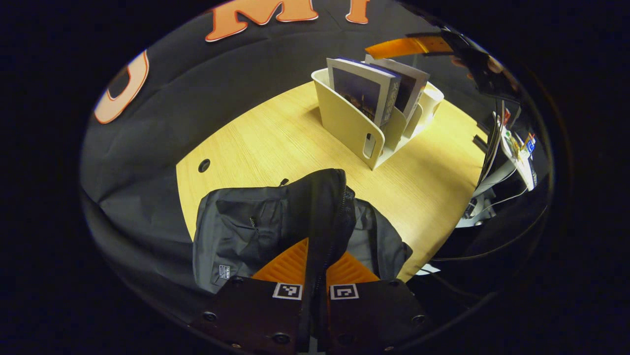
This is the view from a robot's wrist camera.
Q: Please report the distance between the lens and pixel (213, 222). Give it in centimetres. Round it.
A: About 31 centimetres.
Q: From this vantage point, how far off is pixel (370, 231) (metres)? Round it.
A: About 0.28 metres.
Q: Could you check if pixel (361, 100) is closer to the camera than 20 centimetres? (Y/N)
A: N.
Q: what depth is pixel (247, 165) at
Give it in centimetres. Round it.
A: About 44 centimetres.
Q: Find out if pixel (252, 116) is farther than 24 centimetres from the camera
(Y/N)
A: Y.
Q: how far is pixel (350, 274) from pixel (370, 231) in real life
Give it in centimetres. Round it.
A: About 22 centimetres.
